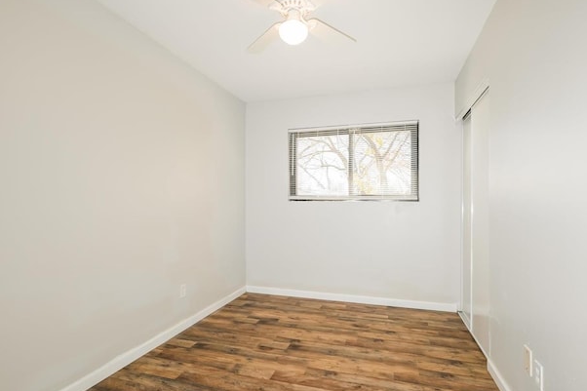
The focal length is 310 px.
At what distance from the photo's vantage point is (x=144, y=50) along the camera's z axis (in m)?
2.51

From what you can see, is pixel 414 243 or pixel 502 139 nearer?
pixel 502 139

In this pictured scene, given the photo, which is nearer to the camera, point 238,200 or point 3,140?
point 3,140

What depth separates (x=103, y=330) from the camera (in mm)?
2161

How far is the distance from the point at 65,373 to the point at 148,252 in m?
0.92

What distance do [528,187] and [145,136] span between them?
2610 mm

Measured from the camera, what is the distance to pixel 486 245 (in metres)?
2.41

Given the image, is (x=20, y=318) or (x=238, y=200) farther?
(x=238, y=200)

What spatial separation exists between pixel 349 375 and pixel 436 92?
9.94 ft

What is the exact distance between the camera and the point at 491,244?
2143mm

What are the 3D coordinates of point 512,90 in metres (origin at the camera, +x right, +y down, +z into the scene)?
(1.26, -0.60, 1.78)

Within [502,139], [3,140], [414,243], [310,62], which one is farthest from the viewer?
[414,243]

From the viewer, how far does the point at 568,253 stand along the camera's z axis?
123 cm

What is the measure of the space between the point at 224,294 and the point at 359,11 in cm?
318

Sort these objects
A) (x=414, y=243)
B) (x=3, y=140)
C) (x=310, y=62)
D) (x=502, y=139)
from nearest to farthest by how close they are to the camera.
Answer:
(x=3, y=140) → (x=502, y=139) → (x=310, y=62) → (x=414, y=243)

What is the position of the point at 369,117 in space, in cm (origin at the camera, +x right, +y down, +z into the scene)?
(91, -94, 373)

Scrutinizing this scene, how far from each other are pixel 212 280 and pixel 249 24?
2554 mm

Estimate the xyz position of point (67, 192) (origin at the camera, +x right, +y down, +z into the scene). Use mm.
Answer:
(-1382, -18, 1911)

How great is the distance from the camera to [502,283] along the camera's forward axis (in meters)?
1.94

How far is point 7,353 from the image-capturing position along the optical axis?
5.29ft

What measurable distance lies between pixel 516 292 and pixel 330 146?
8.54 ft

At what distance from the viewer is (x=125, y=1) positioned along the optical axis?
6.89 ft

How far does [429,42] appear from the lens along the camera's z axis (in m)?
2.59
